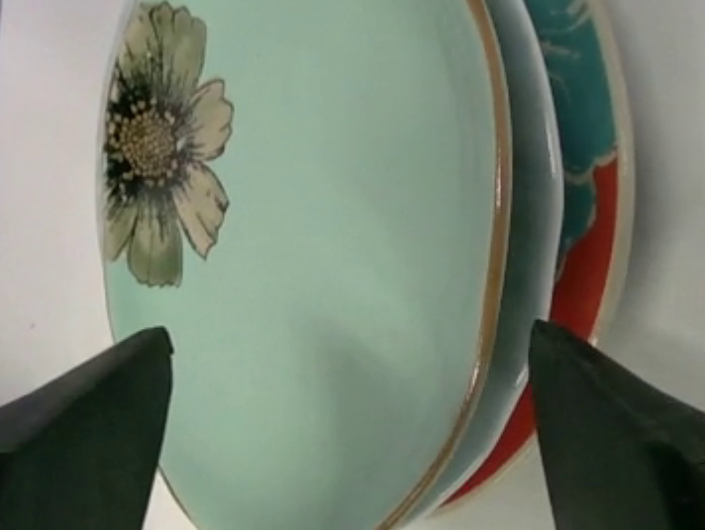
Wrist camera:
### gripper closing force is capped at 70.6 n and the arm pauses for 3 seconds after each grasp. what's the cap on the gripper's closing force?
70.6 n

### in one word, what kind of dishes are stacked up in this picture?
plates

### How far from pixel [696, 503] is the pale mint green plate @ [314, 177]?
145 mm.

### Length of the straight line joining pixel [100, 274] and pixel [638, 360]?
300 mm.

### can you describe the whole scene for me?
a few dishes are stacked on a white surface, seen from above and close up. the top one is pale green with a brown rim and a flower printed near its edge, and a red and teal one peeks out underneath on the right. two dark gripper fingers reach in from the bottom corners.

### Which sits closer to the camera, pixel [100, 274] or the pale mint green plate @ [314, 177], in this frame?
The pale mint green plate @ [314, 177].

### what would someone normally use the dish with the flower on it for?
it's normally used for serving or eating food.

